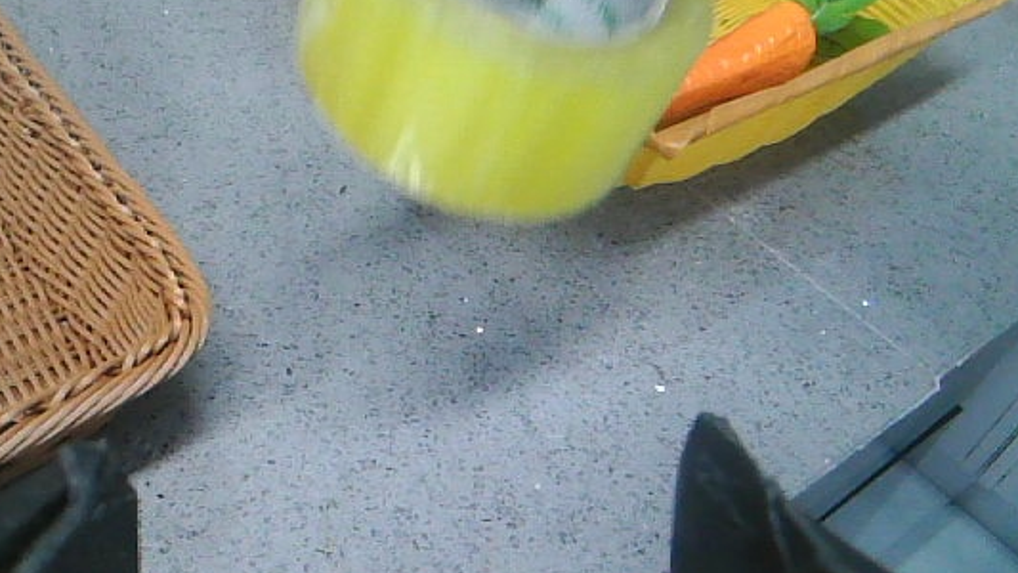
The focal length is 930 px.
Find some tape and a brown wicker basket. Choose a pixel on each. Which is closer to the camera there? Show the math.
Tape: at (507, 104), depth ≈ 23.1 cm
Brown wicker basket: at (10, 291), depth ≈ 38.7 cm
Comparison: 23.1 < 38.7
Closer to the camera: tape
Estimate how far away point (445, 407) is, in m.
0.381
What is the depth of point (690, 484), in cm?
10.9
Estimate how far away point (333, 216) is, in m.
0.453
